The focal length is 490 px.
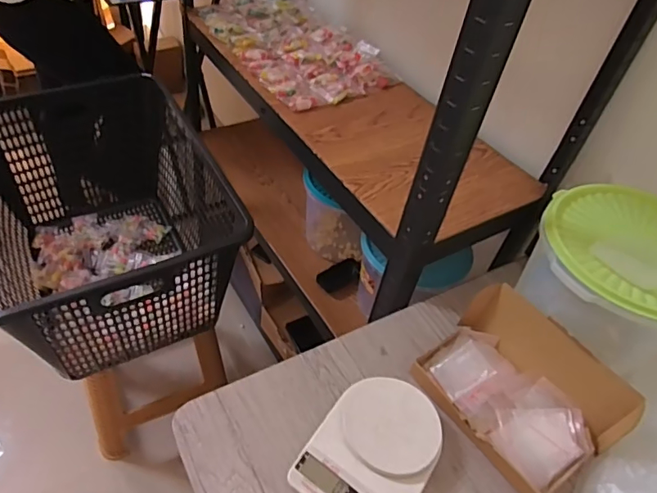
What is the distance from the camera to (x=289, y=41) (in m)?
1.102

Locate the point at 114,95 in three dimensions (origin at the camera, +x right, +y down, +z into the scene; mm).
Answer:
(-645, -456, 1427)

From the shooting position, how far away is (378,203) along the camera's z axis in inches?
30.29

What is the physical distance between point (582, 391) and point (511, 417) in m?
0.091

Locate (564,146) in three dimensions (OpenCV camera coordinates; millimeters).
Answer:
(363, -156, 793)

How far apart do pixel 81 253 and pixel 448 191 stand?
2.781ft

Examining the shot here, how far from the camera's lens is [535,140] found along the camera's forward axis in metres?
0.872

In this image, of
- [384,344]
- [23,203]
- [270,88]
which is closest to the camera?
[384,344]

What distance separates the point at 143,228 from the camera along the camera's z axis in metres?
1.174

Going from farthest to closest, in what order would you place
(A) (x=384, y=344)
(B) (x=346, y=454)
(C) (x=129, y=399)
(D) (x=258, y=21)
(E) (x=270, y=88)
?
(C) (x=129, y=399), (D) (x=258, y=21), (E) (x=270, y=88), (A) (x=384, y=344), (B) (x=346, y=454)

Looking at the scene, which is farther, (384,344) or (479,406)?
(384,344)

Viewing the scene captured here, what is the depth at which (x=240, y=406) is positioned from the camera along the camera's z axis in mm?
605

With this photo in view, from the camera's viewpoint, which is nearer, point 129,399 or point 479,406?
point 479,406

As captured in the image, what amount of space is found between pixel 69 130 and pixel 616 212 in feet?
4.659

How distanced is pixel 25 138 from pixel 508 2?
98.2 centimetres

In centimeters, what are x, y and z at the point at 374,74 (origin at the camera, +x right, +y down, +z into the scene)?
(9.5, -36.5, 104.8)

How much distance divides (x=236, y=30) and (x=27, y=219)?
2.167 ft

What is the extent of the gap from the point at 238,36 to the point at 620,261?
89.1 centimetres

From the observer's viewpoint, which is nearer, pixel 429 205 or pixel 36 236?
pixel 429 205

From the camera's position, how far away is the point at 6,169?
1040 millimetres

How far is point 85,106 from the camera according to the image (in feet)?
4.621

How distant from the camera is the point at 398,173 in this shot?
33.08 inches

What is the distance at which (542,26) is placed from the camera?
0.837 meters
